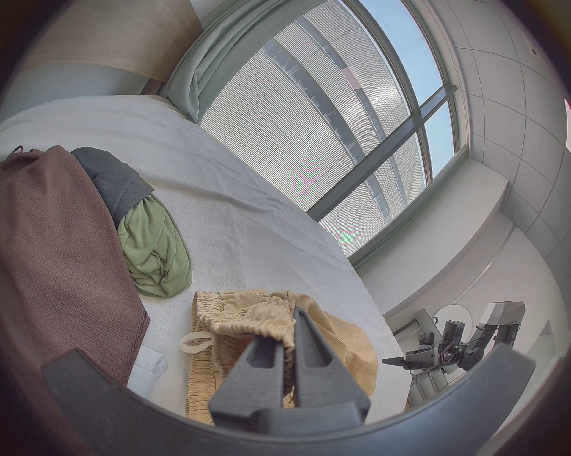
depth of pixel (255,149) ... 105.2 cm
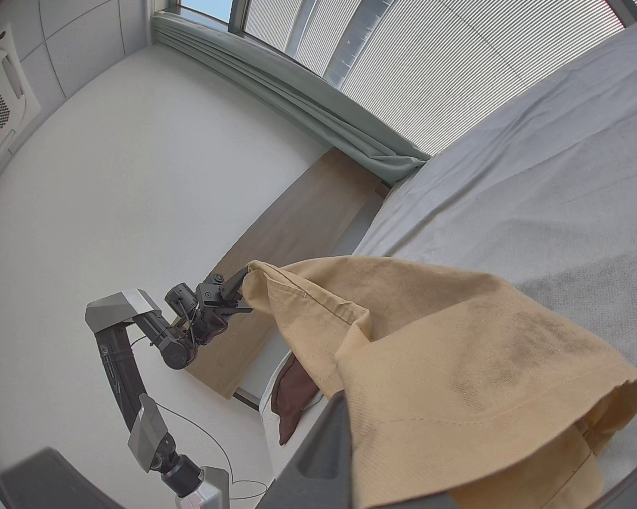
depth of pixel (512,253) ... 23.7 cm
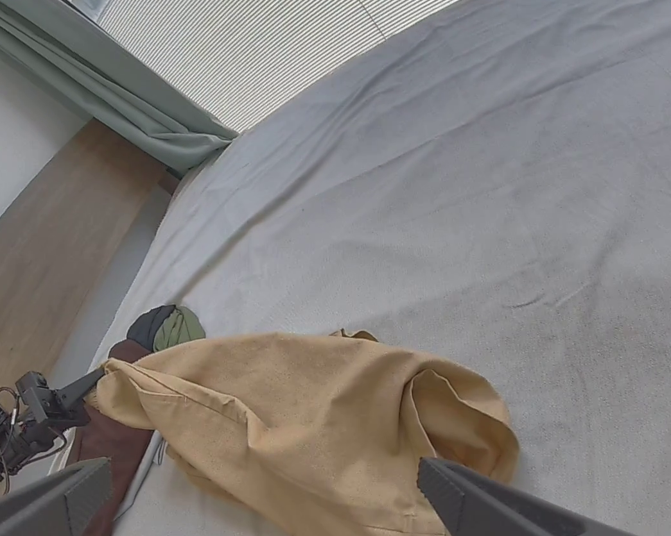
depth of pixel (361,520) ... 17.6 cm
